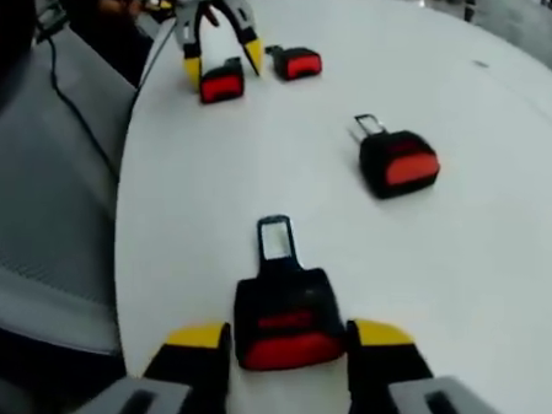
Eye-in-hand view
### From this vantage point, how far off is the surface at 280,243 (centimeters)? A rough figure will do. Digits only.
16

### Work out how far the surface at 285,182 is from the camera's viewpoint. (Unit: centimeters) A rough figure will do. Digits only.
19

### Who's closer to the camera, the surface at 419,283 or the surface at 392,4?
surface at 419,283

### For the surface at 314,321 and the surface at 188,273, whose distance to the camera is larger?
surface at 188,273

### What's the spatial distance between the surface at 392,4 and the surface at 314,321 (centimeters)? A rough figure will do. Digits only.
121

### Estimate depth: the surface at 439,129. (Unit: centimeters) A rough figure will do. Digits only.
22

